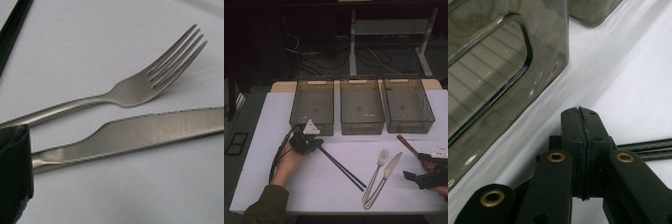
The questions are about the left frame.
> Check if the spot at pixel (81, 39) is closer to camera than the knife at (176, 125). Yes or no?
no
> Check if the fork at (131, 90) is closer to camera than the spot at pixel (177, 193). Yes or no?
no
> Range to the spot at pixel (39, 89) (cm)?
Roughly 21.6 centimeters from the viewpoint.
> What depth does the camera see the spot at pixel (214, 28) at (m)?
0.204 meters or so.
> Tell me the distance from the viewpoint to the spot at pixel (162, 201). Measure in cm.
Roughly 14.4 centimeters from the viewpoint.
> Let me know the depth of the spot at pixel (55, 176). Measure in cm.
About 17.0 centimeters.
